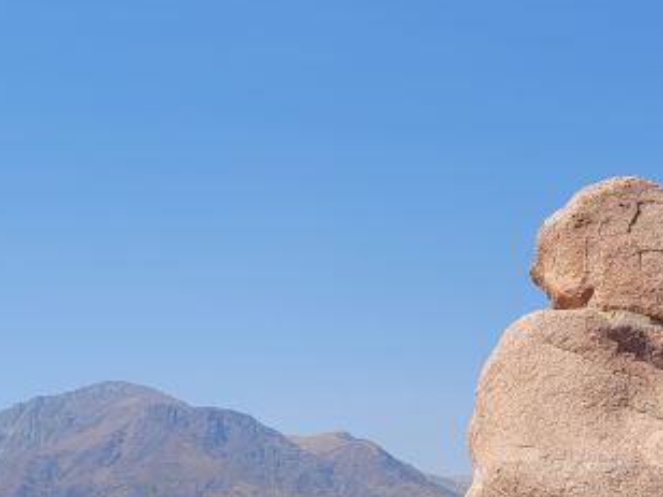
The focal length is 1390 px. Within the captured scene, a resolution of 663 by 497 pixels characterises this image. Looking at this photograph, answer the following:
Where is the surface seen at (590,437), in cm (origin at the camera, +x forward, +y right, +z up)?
(1236, 234, -171)

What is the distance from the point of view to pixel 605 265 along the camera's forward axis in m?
14.3

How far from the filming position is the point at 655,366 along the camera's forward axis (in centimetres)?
1327

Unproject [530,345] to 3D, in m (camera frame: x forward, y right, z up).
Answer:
(13.54, 1.96, -0.96)

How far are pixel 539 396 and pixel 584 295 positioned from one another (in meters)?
1.84

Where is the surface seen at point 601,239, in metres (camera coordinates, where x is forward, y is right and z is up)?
(14.43, 2.84, 0.08)

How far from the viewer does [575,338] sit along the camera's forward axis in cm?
1337

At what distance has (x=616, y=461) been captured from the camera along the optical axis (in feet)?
38.9

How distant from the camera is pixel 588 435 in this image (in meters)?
12.4

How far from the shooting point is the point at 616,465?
38.7 feet

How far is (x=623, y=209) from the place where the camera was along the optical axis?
1455 cm

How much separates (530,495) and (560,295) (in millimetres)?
3351

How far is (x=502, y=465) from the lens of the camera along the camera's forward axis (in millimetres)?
12294

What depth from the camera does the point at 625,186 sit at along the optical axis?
48.5 feet
